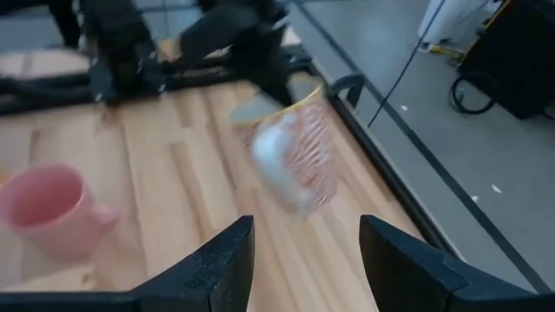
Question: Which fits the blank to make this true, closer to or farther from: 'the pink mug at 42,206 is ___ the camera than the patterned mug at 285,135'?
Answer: farther from

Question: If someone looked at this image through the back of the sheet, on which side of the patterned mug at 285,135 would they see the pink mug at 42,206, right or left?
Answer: right

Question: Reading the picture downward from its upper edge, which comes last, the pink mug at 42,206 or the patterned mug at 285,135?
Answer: the pink mug

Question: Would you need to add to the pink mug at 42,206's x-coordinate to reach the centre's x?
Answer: yes

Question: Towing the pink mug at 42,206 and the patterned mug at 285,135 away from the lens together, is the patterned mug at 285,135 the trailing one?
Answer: yes

